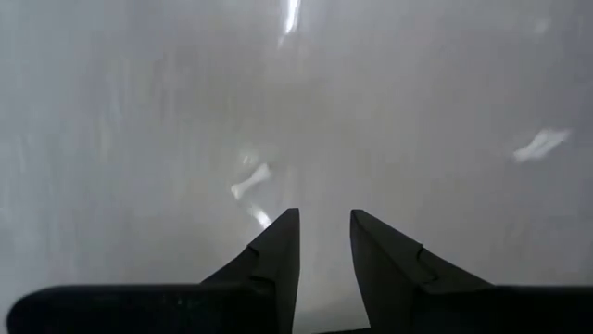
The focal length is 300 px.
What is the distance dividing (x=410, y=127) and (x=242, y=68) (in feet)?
0.329

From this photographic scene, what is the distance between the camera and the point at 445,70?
0.166m

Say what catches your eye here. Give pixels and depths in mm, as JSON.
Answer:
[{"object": "white bone-shaped trinket", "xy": [250, 182], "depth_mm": 167}]

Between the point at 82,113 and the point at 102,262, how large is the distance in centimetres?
8.3

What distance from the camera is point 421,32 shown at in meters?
0.155

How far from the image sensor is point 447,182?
19.4 cm

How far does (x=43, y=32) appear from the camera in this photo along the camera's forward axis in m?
0.123

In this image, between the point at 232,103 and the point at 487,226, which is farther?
the point at 487,226

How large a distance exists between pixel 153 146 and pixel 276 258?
0.110 m

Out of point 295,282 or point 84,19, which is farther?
point 84,19

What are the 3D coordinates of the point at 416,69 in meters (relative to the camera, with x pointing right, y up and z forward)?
(0.064, 0.054, 0.162)

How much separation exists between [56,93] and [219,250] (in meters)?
0.112

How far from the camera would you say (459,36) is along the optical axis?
6.30 inches

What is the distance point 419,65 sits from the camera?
0.530 feet

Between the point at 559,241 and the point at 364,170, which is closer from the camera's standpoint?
the point at 364,170

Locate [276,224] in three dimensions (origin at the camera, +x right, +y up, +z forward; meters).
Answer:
(-0.007, -0.016, 0.090)

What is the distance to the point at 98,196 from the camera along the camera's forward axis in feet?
0.499

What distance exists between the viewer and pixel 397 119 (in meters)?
0.171
